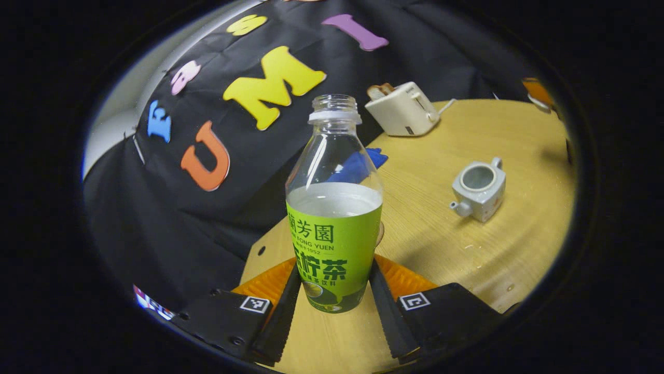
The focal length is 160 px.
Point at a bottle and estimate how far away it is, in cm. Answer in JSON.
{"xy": [333, 183], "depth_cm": 8.3}
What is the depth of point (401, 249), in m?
0.218
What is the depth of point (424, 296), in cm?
6.0
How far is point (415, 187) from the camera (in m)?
0.297
